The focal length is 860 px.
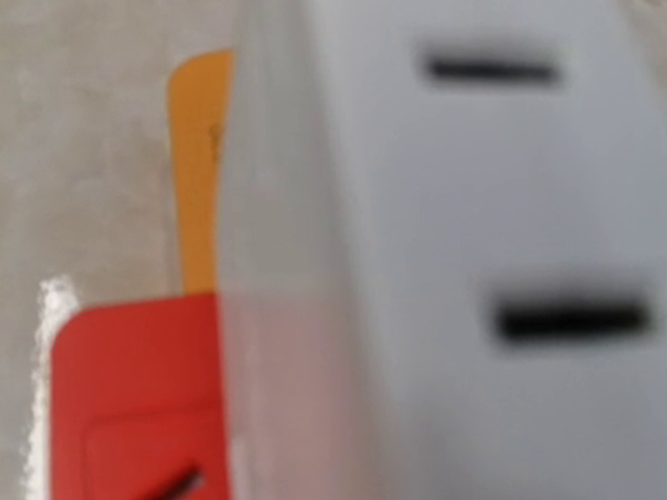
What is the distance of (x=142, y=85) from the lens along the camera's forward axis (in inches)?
9.17

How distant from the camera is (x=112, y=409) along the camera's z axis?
86 millimetres

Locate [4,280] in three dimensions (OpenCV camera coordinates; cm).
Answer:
(-8.0, 0.8, 20.2)

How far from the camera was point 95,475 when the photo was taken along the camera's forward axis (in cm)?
8.2

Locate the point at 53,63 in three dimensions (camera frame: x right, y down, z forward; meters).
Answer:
(-0.081, -0.053, 0.239)

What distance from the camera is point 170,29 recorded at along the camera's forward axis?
24.4 centimetres

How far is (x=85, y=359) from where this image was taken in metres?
0.090

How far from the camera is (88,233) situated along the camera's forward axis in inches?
8.18

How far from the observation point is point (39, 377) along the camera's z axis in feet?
0.618

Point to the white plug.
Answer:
(502, 295)

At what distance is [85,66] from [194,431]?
17.8 cm

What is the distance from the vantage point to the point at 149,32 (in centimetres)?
24.4

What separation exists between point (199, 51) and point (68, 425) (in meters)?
0.170
